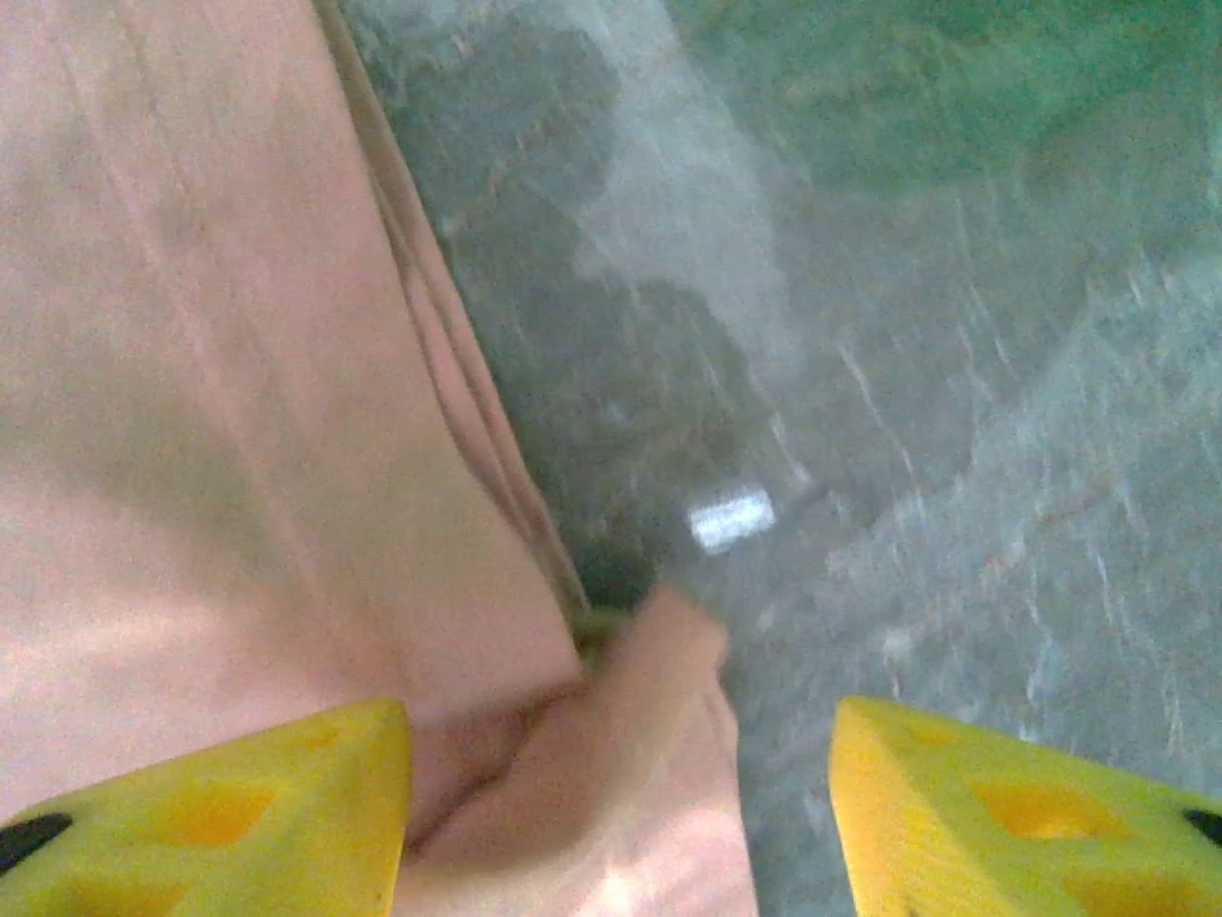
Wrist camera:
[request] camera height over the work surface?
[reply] 10.5 centimetres
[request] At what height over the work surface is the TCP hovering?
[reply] 3.4 centimetres
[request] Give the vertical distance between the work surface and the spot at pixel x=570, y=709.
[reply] 1.6 centimetres
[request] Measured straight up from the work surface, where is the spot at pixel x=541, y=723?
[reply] 1.5 centimetres
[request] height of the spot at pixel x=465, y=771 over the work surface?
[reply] 1.5 centimetres
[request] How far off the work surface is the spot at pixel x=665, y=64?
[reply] 0.0 centimetres
